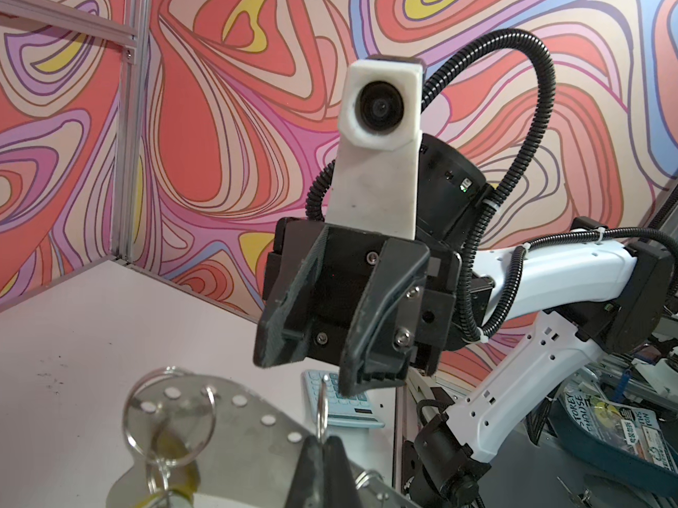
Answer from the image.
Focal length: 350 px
Tell me how far into the scene the point at (x=47, y=481) sits, measured from the camera.
A. 40.8 inches
B. 25.0 inches
C. 15.3 inches
C
Please compute the straight-line distance between the point at (x=548, y=383) and the point at (x=227, y=197).
A. 56.9 inches
B. 26.0 inches
C. 38.5 inches
D. 17.5 inches
B
The point at (x=47, y=481) and the point at (x=272, y=116): distance?
A. 16.2 inches
B. 24.9 inches
B
How far away from the viewer does the point at (x=393, y=470) sit?
A. 5.7 inches
B. 22.4 inches
C. 11.2 inches
B
what is distance of the point at (x=272, y=116) to the camera
A. 27.4 inches
B. 50.9 inches
A
